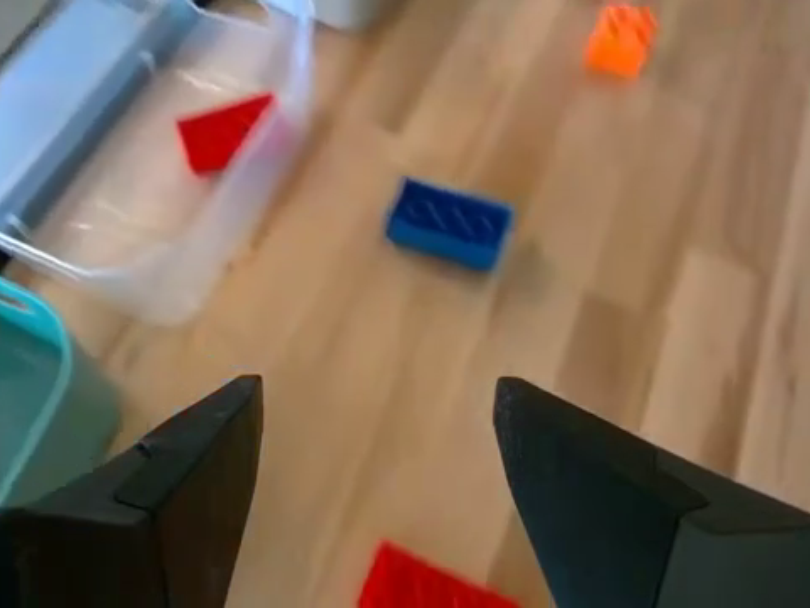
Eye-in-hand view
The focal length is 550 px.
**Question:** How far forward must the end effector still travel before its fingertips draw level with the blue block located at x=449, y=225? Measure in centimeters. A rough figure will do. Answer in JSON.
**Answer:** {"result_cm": 19}

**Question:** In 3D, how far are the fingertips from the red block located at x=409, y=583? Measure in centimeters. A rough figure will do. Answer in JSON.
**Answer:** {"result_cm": 17}

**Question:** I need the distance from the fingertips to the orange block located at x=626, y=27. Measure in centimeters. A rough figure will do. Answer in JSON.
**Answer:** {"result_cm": 35}

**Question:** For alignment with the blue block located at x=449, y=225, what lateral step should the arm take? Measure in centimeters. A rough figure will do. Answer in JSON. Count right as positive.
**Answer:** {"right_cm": 5}

